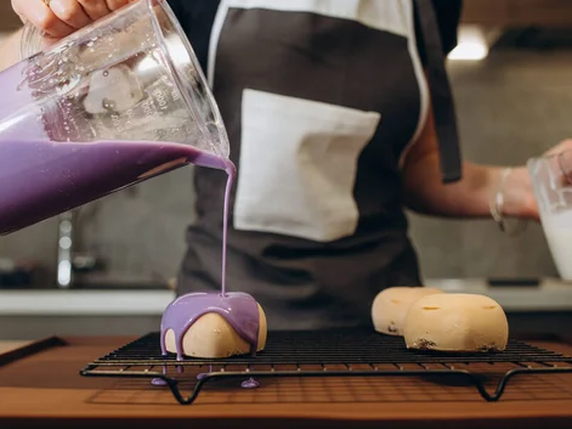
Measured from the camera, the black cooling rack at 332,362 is 77.4 cm away.
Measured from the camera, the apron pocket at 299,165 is 112.9 cm away.
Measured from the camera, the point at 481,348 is 83.8 cm away.
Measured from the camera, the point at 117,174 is 81.4 cm away.
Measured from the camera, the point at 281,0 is 117.5 cm away.
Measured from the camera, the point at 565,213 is 96.8 cm away.
